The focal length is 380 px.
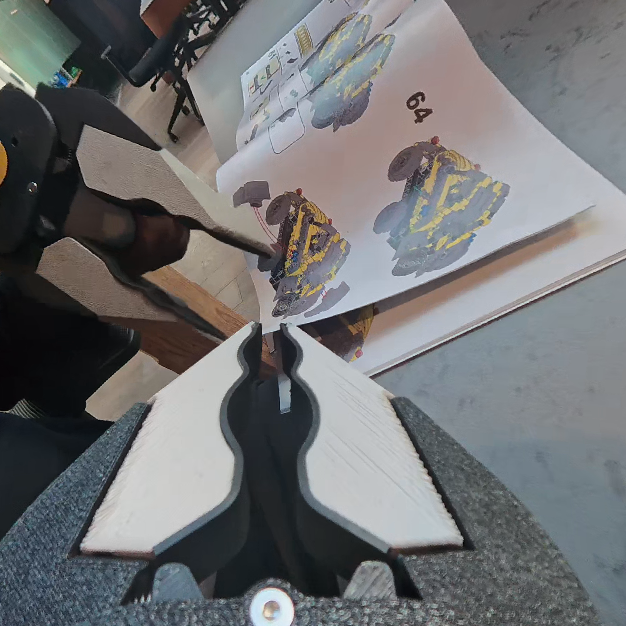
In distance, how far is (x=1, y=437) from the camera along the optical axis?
209 mm

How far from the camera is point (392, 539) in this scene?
0.202 feet

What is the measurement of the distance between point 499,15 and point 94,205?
21.2 cm

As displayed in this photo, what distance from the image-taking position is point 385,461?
78mm

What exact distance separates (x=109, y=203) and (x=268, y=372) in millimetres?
649

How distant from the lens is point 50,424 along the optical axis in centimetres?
24.3

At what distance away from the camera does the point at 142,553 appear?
0.055 m

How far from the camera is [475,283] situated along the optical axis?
0.449 ft

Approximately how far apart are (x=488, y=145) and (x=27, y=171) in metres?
0.197

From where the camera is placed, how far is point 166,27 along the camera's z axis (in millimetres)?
577

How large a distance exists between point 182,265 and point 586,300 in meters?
2.045

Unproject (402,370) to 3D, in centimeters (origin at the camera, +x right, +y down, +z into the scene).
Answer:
(3.0, 2.1, 13.4)

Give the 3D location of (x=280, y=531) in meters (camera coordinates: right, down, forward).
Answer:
(-0.011, 0.075, 0.121)

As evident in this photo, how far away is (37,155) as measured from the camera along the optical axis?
17.4 centimetres

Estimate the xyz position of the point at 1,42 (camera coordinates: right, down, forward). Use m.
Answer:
(-3.678, -3.125, 4.645)

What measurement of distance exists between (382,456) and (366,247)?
10.7cm

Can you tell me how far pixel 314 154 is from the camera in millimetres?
199

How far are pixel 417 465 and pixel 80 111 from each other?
19.8 centimetres
